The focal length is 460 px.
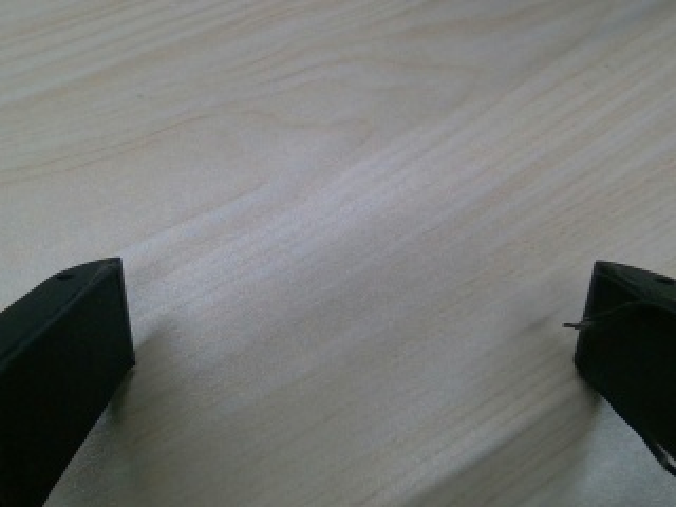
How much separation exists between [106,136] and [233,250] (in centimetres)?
5.1

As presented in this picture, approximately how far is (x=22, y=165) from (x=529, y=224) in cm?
13.4

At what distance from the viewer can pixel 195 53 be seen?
13.8 centimetres

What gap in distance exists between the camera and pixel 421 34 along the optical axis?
0.14 meters

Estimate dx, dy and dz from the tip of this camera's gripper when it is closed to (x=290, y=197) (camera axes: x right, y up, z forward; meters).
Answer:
(-0.016, 0.022, 0.004)

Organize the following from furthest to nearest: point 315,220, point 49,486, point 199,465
point 315,220, point 199,465, point 49,486

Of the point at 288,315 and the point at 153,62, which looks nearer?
the point at 288,315

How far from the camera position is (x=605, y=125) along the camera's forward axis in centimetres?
13.3

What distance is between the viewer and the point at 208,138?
0.409ft

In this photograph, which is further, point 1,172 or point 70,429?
point 1,172

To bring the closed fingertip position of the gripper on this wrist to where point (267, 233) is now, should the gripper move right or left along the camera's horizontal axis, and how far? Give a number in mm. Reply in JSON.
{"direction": "left", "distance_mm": 21}

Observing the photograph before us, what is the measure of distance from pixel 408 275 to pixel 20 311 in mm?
79

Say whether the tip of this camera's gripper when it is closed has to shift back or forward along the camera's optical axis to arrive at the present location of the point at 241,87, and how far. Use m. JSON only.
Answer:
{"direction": "forward", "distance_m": 0.019}

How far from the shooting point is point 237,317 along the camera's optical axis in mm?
104

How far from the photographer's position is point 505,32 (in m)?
0.15

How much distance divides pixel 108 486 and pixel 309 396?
0.143ft

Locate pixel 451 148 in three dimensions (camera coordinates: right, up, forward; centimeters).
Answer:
(3.1, 2.9, 12.7)

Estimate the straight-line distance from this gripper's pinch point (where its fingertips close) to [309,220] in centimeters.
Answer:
1.9

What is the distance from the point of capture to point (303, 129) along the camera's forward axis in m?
0.13

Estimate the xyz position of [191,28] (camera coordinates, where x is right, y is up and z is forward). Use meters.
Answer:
(-0.047, 0.071, 0.142)

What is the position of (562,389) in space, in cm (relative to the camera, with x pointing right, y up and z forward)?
(4.9, -3.0, 10.2)

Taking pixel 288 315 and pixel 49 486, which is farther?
pixel 288 315

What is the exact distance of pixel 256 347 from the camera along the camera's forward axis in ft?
0.33

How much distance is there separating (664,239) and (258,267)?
10.1 centimetres

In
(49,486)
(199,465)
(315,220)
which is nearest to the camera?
(49,486)

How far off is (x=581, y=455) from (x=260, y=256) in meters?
0.08

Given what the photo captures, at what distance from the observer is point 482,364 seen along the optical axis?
103 millimetres
